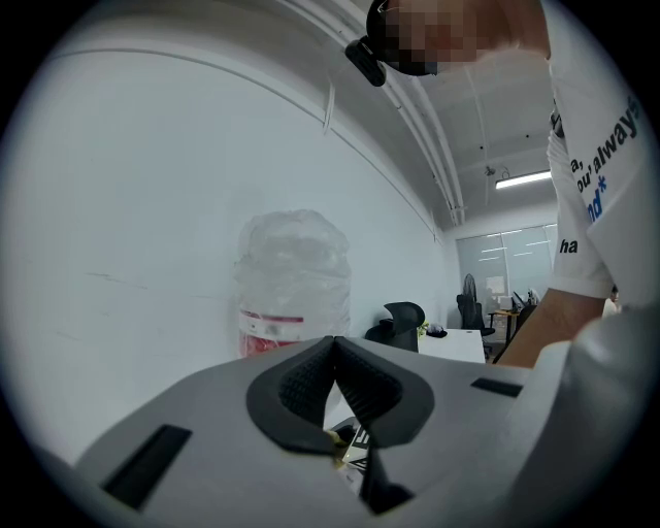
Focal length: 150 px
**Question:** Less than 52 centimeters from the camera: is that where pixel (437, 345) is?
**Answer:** no

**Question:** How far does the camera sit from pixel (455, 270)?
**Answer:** Looks like 312.0 centimeters.

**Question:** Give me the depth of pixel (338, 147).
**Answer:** Somewhere near 78.7 centimeters.

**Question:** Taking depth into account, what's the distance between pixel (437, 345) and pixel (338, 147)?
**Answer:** My estimate is 160.3 centimeters.

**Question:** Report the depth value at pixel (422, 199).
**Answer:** It's about 203.0 centimeters away.

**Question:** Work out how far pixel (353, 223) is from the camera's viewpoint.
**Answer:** Somewhere near 78.5 centimeters.

